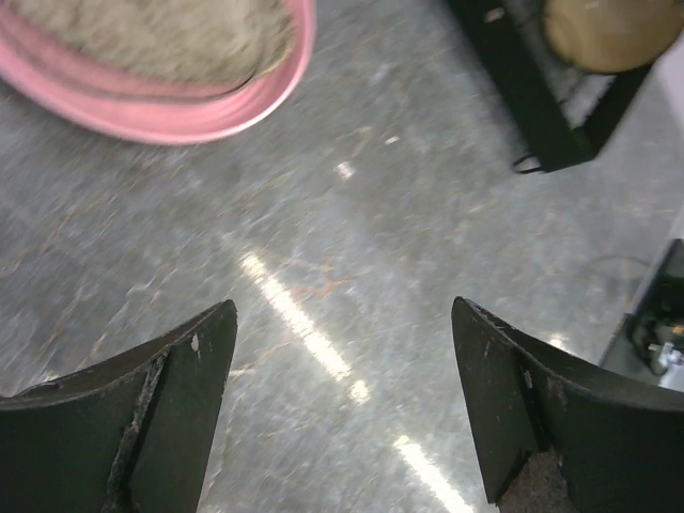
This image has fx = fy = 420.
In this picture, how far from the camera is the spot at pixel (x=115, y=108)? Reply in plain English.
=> Looking through the camera, the spot at pixel (x=115, y=108) is about 0.226 metres away.
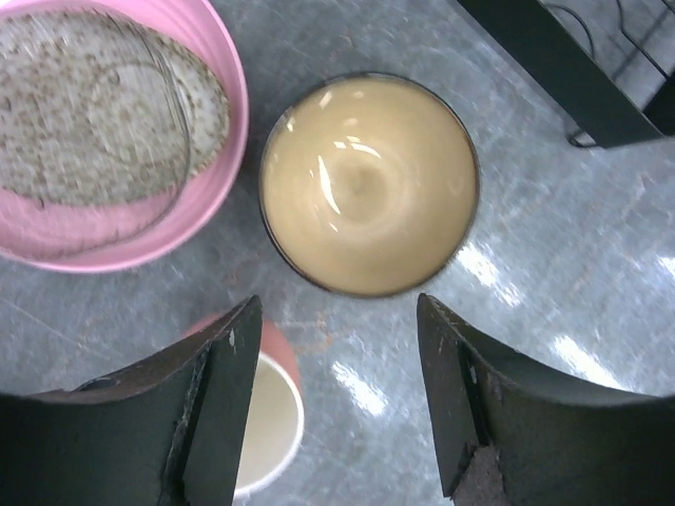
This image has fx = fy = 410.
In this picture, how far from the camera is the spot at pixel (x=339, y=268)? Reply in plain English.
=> Looking through the camera, the spot at pixel (x=339, y=268) is about 0.256 metres away.
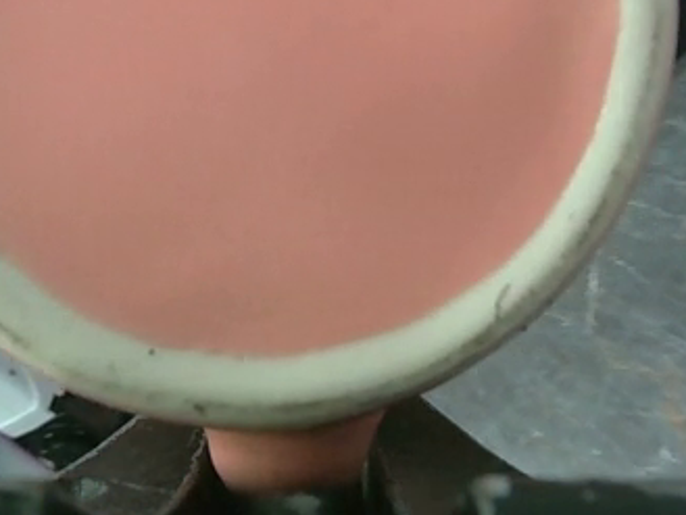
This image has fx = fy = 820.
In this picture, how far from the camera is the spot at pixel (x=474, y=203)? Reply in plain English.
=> Looking through the camera, the spot at pixel (x=474, y=203) is about 0.062 metres away.
